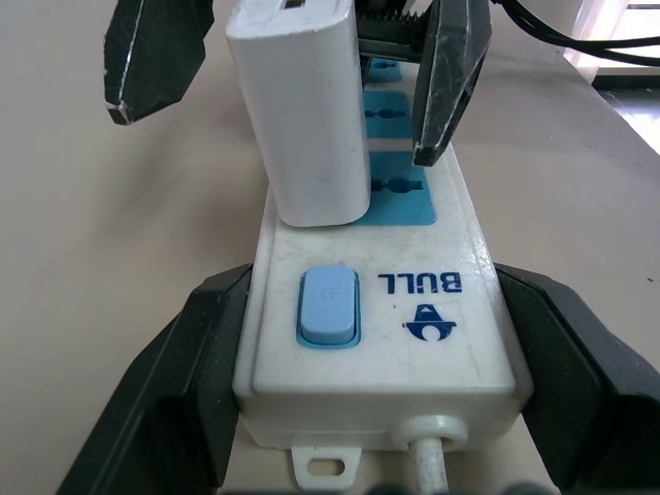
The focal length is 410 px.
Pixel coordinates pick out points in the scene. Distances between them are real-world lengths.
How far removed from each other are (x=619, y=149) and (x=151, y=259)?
200mm

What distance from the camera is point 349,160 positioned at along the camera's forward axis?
0.09m

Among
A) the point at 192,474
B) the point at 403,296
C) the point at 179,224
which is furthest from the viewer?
the point at 179,224

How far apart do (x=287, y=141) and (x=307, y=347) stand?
0.04m

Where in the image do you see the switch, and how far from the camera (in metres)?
(327, 305), 0.086 metres

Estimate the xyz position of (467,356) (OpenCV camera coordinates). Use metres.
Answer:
(0.027, 0.021, 0.080)

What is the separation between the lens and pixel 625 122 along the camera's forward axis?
0.20 meters

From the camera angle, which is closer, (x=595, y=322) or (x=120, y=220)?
(x=595, y=322)

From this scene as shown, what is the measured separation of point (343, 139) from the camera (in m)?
0.09

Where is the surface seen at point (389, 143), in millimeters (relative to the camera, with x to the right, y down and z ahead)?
(18, -33, 127)

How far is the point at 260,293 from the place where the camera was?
93mm

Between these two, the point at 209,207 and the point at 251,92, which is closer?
the point at 251,92

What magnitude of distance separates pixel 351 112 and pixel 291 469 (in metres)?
0.08

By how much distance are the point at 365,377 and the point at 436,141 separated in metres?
0.05

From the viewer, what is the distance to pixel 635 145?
0.596 feet

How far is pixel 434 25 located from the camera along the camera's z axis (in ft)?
0.28

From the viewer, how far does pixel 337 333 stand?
3.20 inches

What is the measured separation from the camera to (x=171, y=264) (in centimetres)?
12.9
